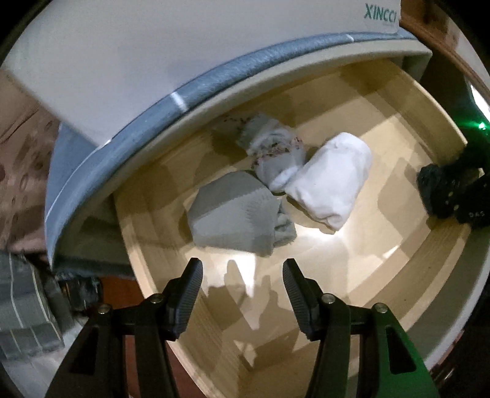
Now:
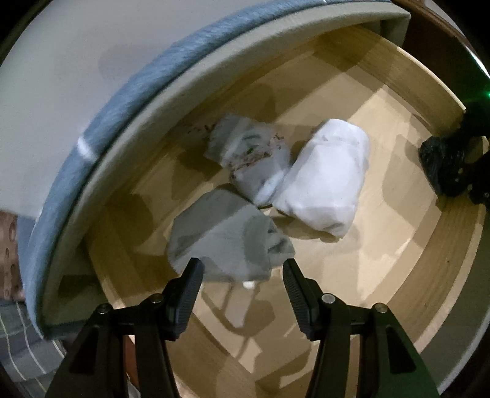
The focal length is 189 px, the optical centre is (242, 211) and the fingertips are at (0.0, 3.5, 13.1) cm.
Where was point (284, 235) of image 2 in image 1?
[290, 218]
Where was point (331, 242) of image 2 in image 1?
[328, 233]
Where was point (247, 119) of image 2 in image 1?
[275, 120]
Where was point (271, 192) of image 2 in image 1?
[285, 181]
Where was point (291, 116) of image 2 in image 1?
[311, 125]
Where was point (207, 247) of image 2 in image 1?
[222, 217]
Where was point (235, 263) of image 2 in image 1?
[246, 233]
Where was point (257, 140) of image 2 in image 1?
[281, 138]
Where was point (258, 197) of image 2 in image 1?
[273, 183]
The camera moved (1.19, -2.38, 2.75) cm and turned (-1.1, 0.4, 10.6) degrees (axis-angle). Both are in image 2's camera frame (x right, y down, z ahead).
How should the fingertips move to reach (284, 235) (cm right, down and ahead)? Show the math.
In image 1: (290, 218)
Lens distortion: small
Without the rotation = (290, 218) rotated by (1.1, -0.4, -10.6) degrees = (289, 206)
Disparity in y = 206 − 235 = -29 px
Pixels from centre = 206 − 211 = -5 px
Depth = (focal length × move down − pixels from centre × move ahead) ÷ disparity = (189 × (-2.38) − (-5) × 2.75) ÷ (-29) = (-449.82 − (-13.75)) ÷ (-29) = -436.07 ÷ (-29) = 15.0 cm
Right of the camera = (x − centre x) × depth ÷ focal length = (284 − 242) × 15.0 ÷ 189 = 3.3 cm
Down from the camera = (y − centre y) × depth ÷ focal length = (235 − 211) × 15.0 ÷ 189 = 1.9 cm
Offset = (right, down, depth) − fingertips = (3.3, 1.9, 15.0) − (0.0, 3.5, 13.1) = (3.3, -1.6, 1.9) cm
Would closing now pinch that exact spot? no
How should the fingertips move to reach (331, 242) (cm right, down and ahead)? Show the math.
In image 1: (328, 233)
Lens distortion: small
Without the rotation = (328, 233) rotated by (1.1, -0.4, -10.6) degrees = (329, 213)
Disparity in y = 213 − 242 = -29 px
Pixels from centre = 213 − 211 = 2 px
Depth = (focal length × move down − pixels from centre × move ahead) ÷ disparity = (189 × (-2.38) − 2 × 2.75) ÷ (-29) = (-449.82 − 5.5) ÷ (-29) = -455.32 ÷ (-29) = 15.7 cm
Right of the camera ≈ 8.2 cm
Down from the camera ≈ 2.8 cm
Offset = (right, down, depth) − fingertips = (8.2, 2.8, 15.7) − (0.0, 3.5, 13.1) = (8.2, -0.7, 2.6) cm
Would closing now pinch that exact spot? no
